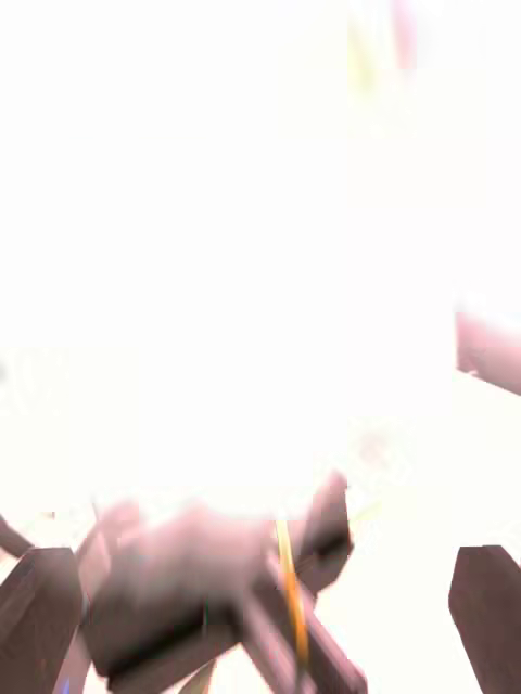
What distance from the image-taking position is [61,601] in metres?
0.09

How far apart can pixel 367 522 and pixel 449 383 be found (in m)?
0.33

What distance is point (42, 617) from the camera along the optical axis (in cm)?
8.3

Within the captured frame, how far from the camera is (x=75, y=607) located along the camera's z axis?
9.9cm

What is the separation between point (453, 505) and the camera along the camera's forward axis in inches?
20.63

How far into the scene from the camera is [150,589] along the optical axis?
0.14 m

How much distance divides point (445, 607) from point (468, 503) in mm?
137

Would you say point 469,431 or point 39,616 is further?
point 469,431

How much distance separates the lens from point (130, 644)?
0.464ft

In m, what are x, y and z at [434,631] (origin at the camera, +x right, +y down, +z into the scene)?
(0.173, 0.273, 0.406)

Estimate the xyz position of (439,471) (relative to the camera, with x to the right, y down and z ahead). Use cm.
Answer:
(25.4, 17.0, 58.7)

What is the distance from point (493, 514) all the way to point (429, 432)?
19.3 cm

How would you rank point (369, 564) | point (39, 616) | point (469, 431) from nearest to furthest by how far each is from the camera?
1. point (39, 616)
2. point (369, 564)
3. point (469, 431)

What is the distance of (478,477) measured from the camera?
0.55 metres

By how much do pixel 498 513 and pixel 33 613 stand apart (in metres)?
0.54

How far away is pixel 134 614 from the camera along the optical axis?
14.1 centimetres

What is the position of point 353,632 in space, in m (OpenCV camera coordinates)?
(0.103, 0.299, 0.443)

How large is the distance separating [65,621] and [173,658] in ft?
0.23

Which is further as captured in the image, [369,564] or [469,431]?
[469,431]

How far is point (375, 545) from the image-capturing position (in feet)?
1.73

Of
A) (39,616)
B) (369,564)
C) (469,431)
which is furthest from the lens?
(469,431)

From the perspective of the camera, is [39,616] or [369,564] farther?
[369,564]

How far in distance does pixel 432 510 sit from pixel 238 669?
0.29m
